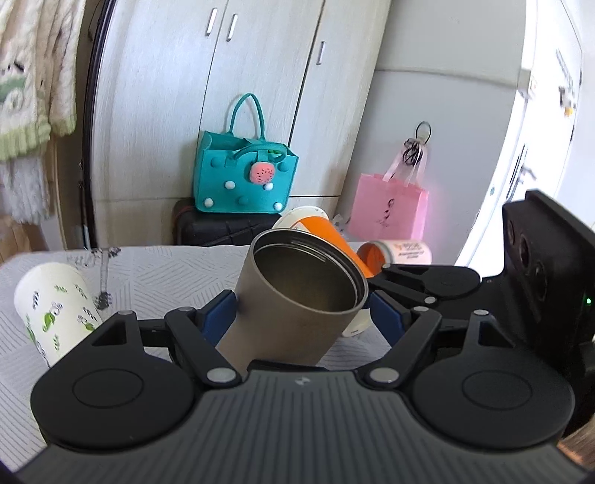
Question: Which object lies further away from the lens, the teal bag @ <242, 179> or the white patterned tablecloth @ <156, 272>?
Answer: teal bag

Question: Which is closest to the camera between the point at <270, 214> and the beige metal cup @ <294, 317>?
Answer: beige metal cup @ <294, 317>

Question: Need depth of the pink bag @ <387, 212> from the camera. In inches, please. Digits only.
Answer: 38.7

